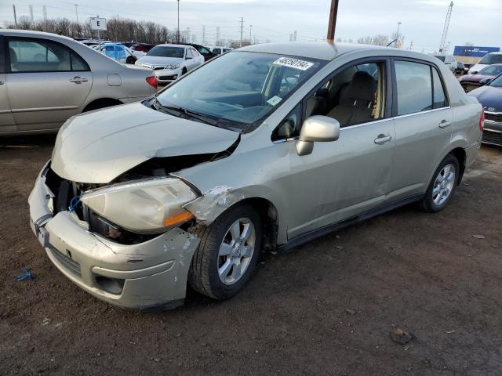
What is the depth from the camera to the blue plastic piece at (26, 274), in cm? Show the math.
Opposite edges: (17, 276), (34, 276)
Physical size across the line of sight ≈ 12.1 cm
Size in the image = 34 - 17 = 17 px
Focal length ≈ 430 px
Distance = focal length · physical size / size in the image = 430 · 12.1 / 17 = 306.1 cm
